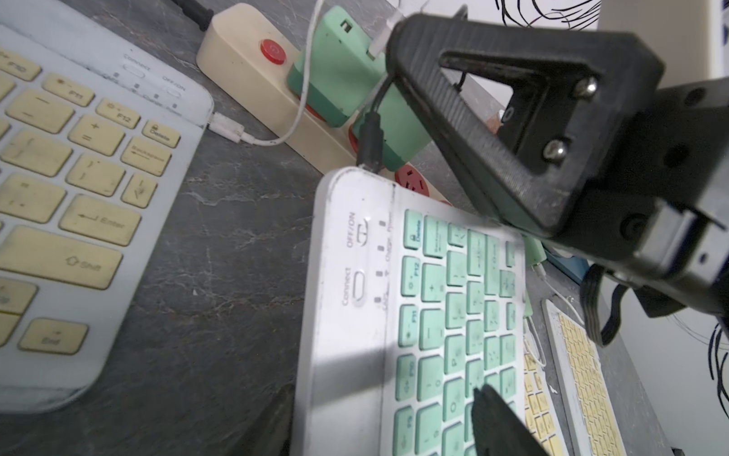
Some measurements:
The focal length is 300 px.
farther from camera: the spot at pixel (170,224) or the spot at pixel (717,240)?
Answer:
Probably the spot at pixel (170,224).
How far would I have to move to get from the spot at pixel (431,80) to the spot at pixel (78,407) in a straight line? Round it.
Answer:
Roughly 15 cm.
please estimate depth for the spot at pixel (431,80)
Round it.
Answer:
Roughly 10 cm.
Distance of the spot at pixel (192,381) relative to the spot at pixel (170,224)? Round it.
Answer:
The distance is about 6 cm.
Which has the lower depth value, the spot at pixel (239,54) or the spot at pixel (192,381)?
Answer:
The spot at pixel (192,381) is the nearer one.
